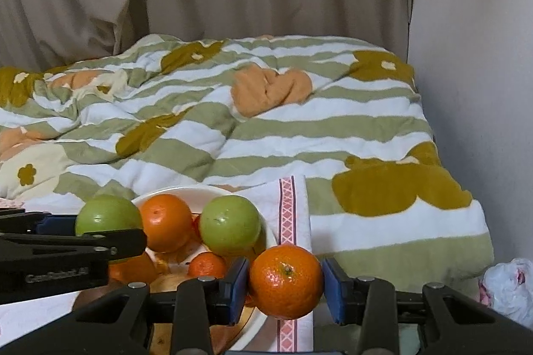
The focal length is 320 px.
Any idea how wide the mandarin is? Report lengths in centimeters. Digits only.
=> 3.1
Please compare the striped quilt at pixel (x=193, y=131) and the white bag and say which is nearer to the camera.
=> white bag
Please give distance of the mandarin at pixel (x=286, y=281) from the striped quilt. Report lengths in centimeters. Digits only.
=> 62.7
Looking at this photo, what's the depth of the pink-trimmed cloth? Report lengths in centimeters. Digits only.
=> 35.3
